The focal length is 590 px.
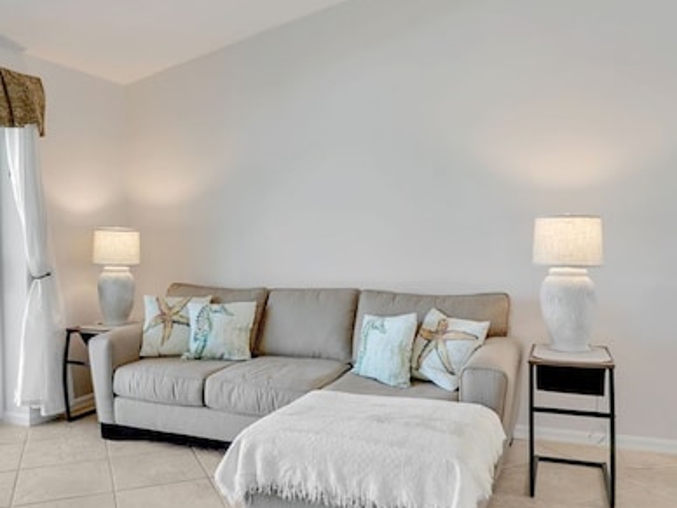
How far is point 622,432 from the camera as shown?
3406 millimetres

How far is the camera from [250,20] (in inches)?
152

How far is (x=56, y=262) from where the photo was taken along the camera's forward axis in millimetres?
3763

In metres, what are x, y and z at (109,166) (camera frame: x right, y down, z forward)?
(-1.72, -0.65, 4.29)

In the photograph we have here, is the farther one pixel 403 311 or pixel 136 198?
pixel 136 198

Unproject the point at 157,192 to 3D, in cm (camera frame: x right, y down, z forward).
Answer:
(-137, -46, 439)

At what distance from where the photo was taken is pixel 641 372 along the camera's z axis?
134 inches

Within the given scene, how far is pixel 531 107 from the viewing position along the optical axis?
11.5 ft

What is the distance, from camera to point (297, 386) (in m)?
3.01

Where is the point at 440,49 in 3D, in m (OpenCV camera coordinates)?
(0.61, -1.25, 3.68)

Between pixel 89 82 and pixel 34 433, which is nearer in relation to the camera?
pixel 34 433

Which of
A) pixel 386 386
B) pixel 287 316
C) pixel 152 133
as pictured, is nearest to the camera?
pixel 386 386

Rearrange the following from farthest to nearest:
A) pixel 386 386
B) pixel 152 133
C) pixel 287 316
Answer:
pixel 152 133
pixel 287 316
pixel 386 386

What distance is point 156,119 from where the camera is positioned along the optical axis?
440cm

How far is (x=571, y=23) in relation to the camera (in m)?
3.43

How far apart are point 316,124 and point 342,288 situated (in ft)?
3.63

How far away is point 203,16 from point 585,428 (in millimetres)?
3312

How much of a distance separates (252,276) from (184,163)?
1.01 meters

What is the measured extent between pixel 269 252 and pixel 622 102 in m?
2.28

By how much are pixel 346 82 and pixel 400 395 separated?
2067 mm

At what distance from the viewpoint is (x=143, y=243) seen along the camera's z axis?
444 cm

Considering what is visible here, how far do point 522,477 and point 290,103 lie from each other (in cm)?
263

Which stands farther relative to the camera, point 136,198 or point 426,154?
point 136,198
